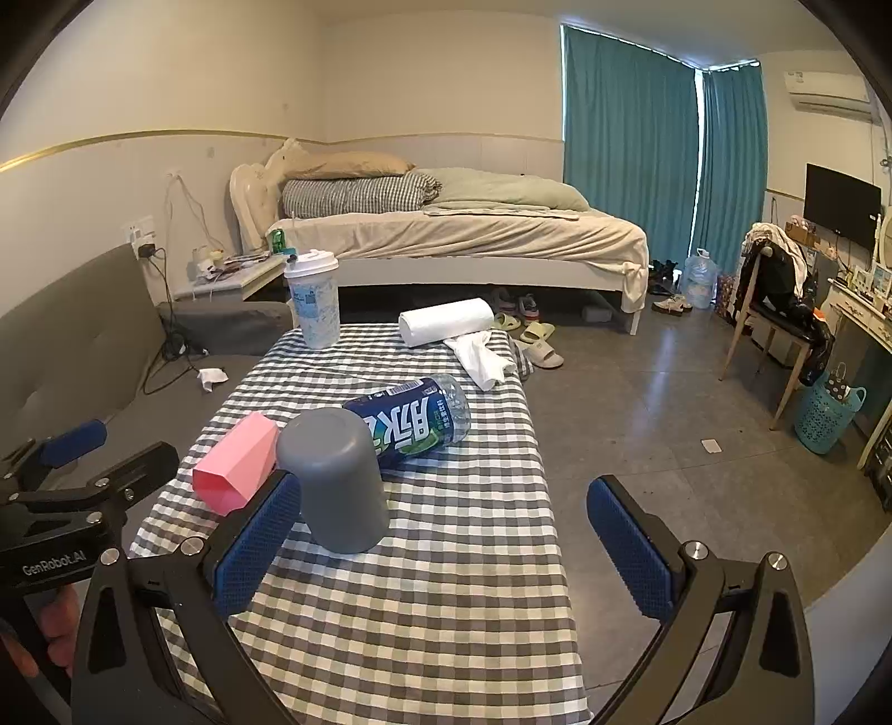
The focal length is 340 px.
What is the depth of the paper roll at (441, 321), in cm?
53.2
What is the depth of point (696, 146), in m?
2.254
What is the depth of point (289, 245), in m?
1.532
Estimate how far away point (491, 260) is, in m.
1.562
